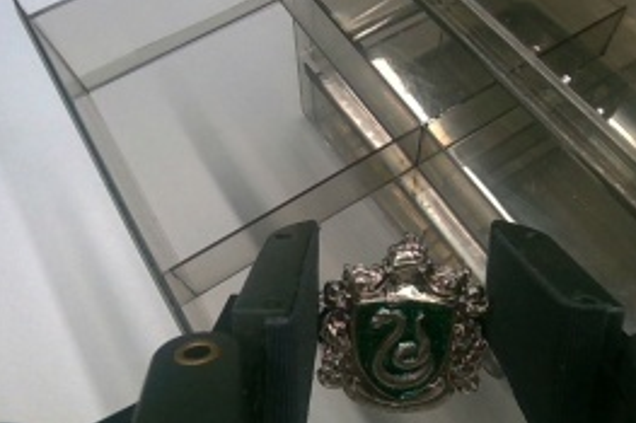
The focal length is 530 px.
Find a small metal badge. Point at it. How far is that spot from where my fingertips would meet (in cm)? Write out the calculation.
Where the fingertips would meet: pixel (389, 260), depth ≈ 11.2 cm
Small metal badge: pixel (402, 310), depth ≈ 8.3 cm
Forward = object depth − fingertip depth = 8.3 − 11.2 = -2.9 cm
Right of the fingertips ≈ 0.0 cm
Down from the fingertips ≈ 0.6 cm
Total distance = √(forward² + right² + down²) = √((-2.9)² + 0.0² + 0.6²) = 3.0 cm
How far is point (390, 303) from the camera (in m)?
0.083
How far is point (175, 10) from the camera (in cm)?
14.5
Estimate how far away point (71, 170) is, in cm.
21.8
